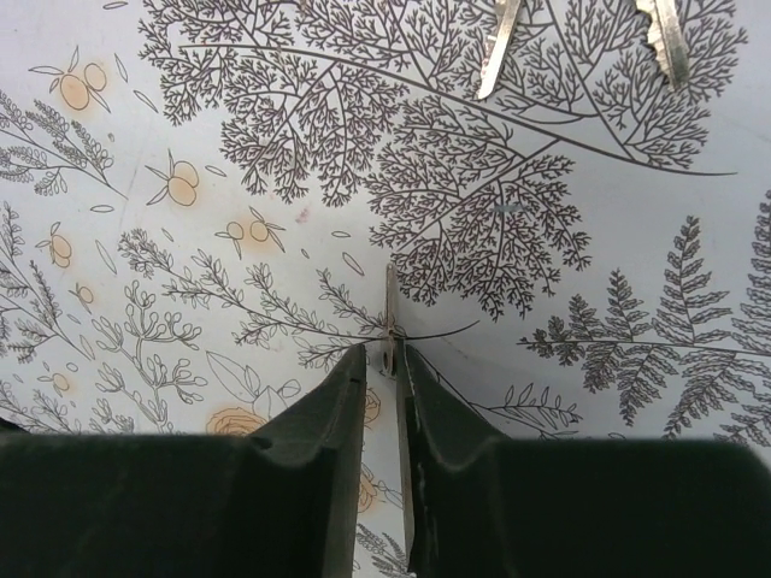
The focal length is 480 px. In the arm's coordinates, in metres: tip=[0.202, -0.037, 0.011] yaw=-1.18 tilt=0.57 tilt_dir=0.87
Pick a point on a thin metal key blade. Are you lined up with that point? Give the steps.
Thin metal key blade: pixel (665, 33)
Spot straight below the gripper: (386, 348)
Offset right in the picture ≈ 0.064 m
Offset up in the picture ≈ 0.088 m
Picture right, in the arm's axes = (cos(yaw), sin(yaw)) = (cos(-1.18), sin(-1.18)) = (0.381, -0.925)
Picture up, in the arm's axes = (-sin(yaw), cos(yaw)) = (0.925, 0.381)
Move = offset right · picture right + offset up · picture up = 0.064 · (0.381, -0.925) + 0.088 · (0.925, 0.381) = (0.106, -0.026) m
Goal = tip + move = (0.202, -0.037) + (0.106, -0.026) = (0.308, -0.063) m
Length of the move = √(0.106² + (-0.026)²) = 0.109 m
Lined up (within 0.02 m)? 0.109 ≥ 0.02, so no
